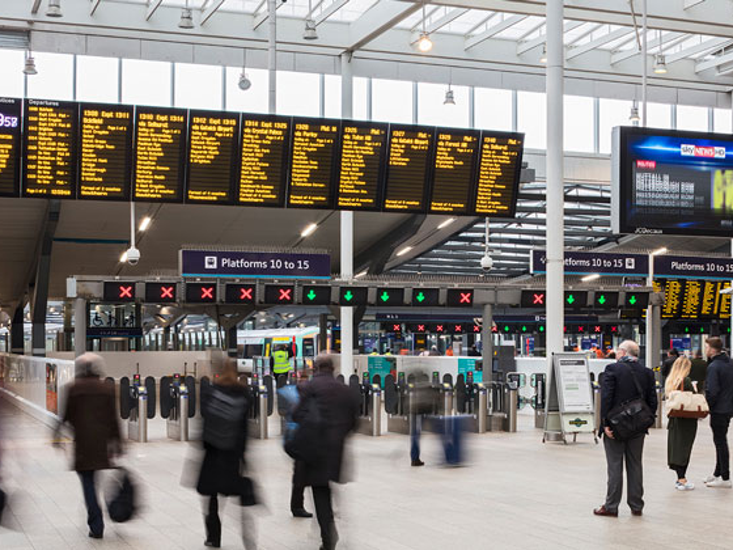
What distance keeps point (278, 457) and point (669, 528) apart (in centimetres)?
696

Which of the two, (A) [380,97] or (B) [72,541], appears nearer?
(B) [72,541]

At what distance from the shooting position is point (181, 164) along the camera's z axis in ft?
56.5

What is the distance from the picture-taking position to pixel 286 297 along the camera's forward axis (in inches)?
814

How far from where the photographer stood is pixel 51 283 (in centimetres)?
4218

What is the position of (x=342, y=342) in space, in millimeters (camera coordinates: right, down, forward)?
(-580, 1617, 26054)

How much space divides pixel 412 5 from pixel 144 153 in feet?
23.9

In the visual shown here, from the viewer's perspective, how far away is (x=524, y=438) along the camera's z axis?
18.1 m

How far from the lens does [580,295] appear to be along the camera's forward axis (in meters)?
22.0

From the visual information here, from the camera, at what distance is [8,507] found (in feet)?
25.4

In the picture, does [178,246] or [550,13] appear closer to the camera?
[550,13]

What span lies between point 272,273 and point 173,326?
44.4 metres

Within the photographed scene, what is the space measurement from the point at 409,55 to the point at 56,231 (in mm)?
11640

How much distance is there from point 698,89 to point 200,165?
1880 cm

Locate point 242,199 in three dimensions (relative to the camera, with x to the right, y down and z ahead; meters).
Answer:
(-1.99, -1.21, 17.46)

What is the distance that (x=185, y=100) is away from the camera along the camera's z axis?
28313 millimetres

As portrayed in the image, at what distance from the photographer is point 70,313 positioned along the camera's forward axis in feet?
156

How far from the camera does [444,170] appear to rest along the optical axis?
1843 centimetres

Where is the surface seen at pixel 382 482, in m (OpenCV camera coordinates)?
(0.18, 2.33, 12.22)

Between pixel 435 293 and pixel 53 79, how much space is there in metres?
12.1

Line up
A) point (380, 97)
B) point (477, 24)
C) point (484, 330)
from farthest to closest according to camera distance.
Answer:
point (380, 97), point (477, 24), point (484, 330)

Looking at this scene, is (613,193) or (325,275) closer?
(613,193)

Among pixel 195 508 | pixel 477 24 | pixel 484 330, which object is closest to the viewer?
pixel 195 508
